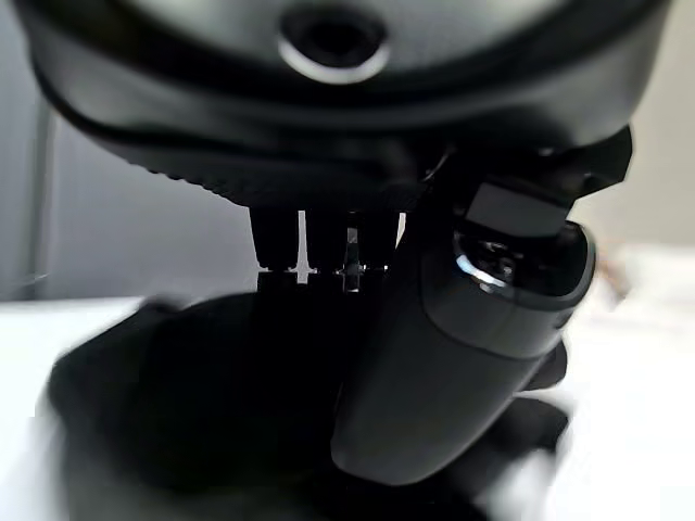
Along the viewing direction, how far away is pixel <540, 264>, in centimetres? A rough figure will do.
8 centimetres.
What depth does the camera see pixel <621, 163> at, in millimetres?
70 millimetres.
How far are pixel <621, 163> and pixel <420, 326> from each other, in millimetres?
56 millimetres.
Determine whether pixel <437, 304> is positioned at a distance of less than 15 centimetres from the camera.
Yes.
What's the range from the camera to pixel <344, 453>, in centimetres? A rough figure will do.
11 centimetres.
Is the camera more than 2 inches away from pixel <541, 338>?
Yes.
